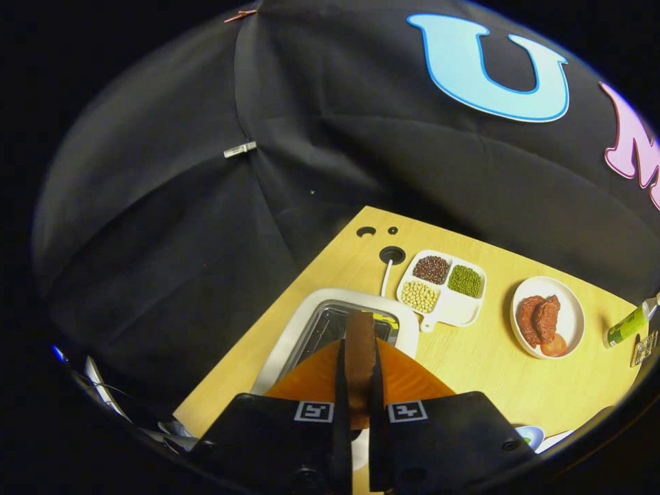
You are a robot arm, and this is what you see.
I'm trying to tell which is farther from the camera, the divided dish near (445, 285) or the toaster near (301, 326). Answer in JSON.
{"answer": "divided dish"}
What's the depth to the white plate near (548, 317)? (in centimetres) Answer in JSON.
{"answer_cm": 24.2}
Does the worktop near (466, 357) lie beyond 48 centimeters of the camera? Answer in JSON.
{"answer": false}
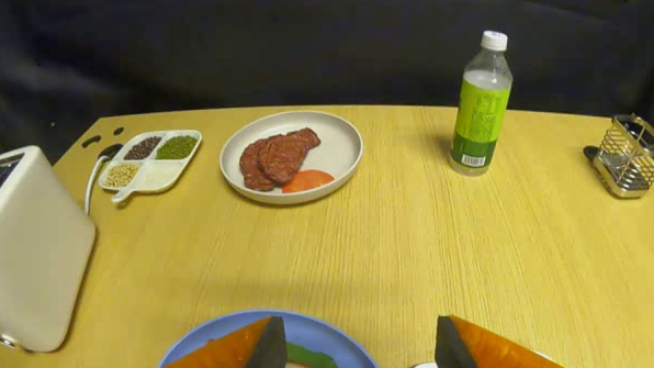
I'm trying to tell which is farther from the camera, the point at (121, 232) or the point at (344, 349). Answer in JSON.
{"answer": "point at (121, 232)"}
What's the depth to the point at (127, 103)? (in centimetres) Answer in JSON.
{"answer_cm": 72.4}
Does the point at (600, 71) lie beyond 100 centimeters of the camera? Answer in JSON.
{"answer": false}
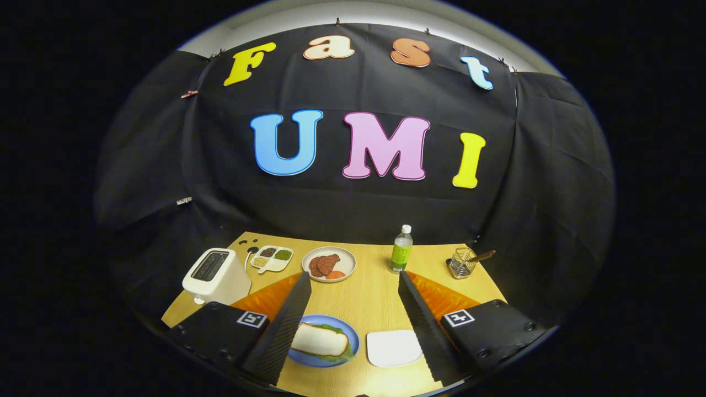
What's the depth to the divided condiment dish near (272, 258)? (in centimetres) Answer in JSON.
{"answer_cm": 64.0}
Does the utensil near (482, 257) lie beyond 80 centimeters of the camera? Answer in JSON.
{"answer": false}
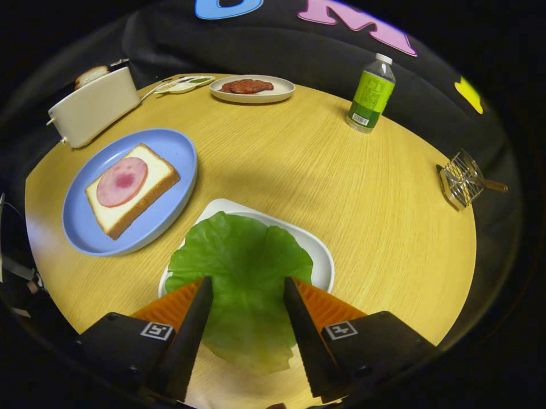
What's the depth to the point at (285, 112)? (in centimetres) Answer in JSON.
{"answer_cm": 33.5}
Does the table near (383, 193) lie beyond 50 centimeters of the camera? Answer in JSON.
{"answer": false}
